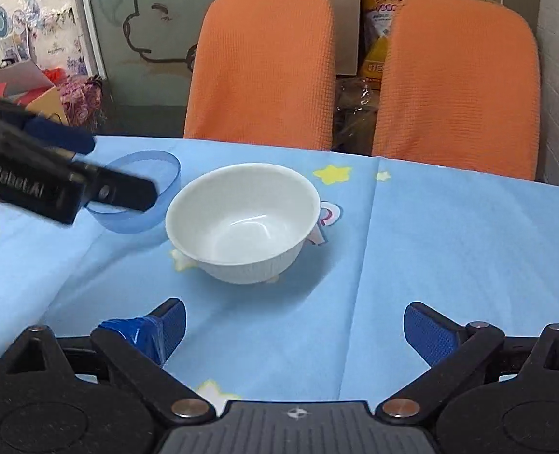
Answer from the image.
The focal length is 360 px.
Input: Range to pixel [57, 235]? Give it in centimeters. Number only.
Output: 33
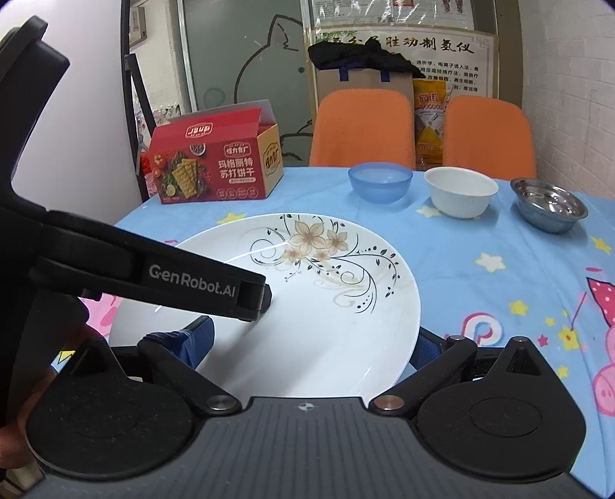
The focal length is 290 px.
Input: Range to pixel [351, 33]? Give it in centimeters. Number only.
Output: 109
